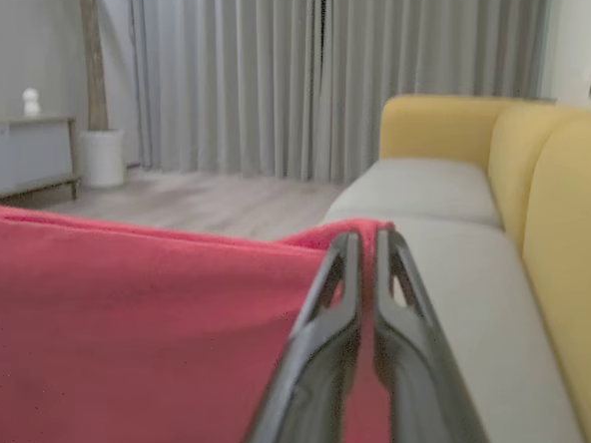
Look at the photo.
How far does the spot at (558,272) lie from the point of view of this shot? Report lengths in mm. Estimated at 833 mm.
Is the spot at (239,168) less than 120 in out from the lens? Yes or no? no
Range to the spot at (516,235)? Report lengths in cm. Roughly 131.8 cm from the viewpoint.
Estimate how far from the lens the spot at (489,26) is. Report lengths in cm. Approximately 301.4 cm.
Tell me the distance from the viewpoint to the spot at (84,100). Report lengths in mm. Around 3429 mm.
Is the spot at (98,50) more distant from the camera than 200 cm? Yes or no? yes
